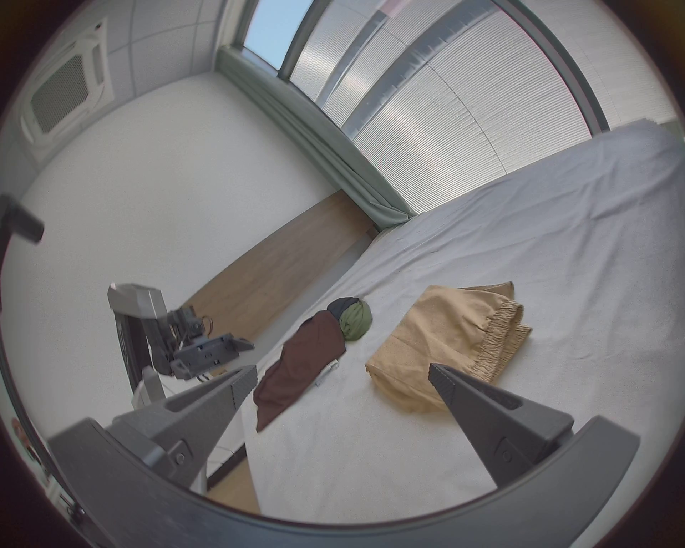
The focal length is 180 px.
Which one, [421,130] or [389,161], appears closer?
[421,130]

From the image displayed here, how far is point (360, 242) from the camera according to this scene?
4.553 ft

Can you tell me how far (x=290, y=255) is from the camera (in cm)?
110.7

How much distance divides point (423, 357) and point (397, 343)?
0.077 meters

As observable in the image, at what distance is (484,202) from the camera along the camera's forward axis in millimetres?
625

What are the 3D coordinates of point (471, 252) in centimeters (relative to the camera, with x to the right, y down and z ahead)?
(36.3, -6.1, 44.9)

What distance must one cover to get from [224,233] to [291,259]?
1.428 feet

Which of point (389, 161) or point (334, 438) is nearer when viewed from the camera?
point (334, 438)

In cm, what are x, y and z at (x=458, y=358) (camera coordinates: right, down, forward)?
(16.1, 11.5, 21.5)

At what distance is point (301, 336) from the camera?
612mm

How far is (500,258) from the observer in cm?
34.6

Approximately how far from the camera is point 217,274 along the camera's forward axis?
2.972 ft

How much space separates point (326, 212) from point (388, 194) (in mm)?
461

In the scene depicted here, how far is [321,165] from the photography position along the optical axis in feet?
4.118

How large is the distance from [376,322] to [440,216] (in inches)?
27.16

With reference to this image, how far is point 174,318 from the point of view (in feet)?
0.905

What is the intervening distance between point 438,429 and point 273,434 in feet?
1.331

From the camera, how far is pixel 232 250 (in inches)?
38.20

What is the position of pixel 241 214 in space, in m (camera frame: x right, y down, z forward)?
(-0.620, -0.370, 1.032)

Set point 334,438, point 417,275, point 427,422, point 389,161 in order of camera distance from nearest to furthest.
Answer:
1. point 427,422
2. point 334,438
3. point 417,275
4. point 389,161

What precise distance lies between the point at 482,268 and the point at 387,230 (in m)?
1.001

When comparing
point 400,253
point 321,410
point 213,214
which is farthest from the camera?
point 213,214
